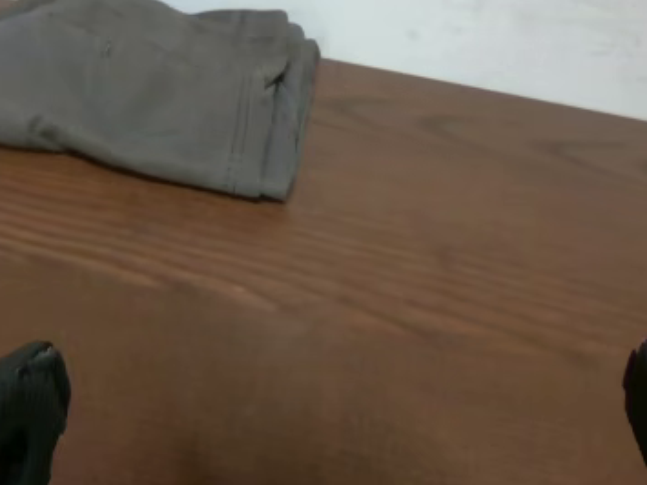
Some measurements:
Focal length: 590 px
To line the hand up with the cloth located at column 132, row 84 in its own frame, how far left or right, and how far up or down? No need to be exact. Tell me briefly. Move the gripper 16cm to the left and 7cm down.
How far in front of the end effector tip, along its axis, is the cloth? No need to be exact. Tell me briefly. Around 34cm forward.
